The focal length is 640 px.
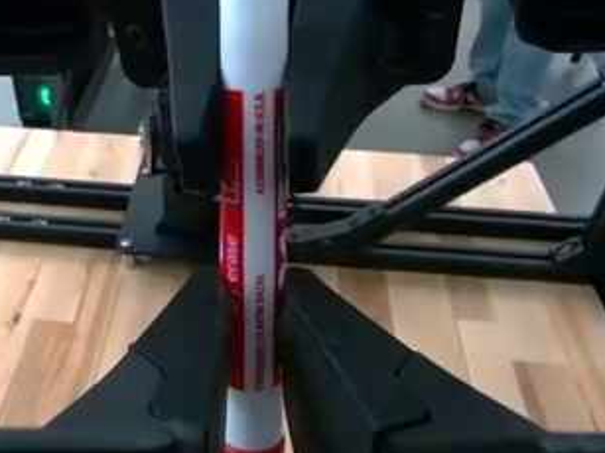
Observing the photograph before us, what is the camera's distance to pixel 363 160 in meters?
0.71

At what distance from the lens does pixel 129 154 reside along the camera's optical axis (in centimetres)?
67.6

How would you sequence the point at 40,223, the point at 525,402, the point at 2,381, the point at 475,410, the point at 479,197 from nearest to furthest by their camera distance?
the point at 475,410
the point at 2,381
the point at 525,402
the point at 40,223
the point at 479,197

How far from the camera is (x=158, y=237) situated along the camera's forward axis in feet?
1.85

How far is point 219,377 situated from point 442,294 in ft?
1.73

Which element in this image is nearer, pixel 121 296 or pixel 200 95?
pixel 200 95

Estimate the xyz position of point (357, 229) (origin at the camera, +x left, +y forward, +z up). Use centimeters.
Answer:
(-4.6, 57.0, -0.2)

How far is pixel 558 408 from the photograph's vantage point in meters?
0.51

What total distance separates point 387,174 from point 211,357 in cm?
63.8

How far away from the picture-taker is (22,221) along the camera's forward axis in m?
0.57

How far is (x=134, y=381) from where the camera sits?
2.59 inches

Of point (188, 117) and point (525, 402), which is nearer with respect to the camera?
point (188, 117)

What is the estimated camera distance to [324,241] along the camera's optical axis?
0.58 metres

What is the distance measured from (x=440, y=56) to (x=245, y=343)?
0.09m

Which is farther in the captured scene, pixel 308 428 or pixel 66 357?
pixel 66 357

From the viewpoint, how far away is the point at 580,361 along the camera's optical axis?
544 millimetres

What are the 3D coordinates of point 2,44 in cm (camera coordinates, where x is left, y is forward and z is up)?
(8.2, 16.2, 5.0)

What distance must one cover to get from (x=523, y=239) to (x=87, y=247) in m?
0.41

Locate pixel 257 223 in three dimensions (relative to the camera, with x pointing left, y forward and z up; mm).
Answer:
(7, 91, 0)

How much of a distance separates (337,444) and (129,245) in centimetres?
50.0

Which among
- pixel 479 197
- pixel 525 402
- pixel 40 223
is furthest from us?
pixel 479 197

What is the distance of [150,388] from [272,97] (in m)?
0.04

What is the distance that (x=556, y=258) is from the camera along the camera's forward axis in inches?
23.52
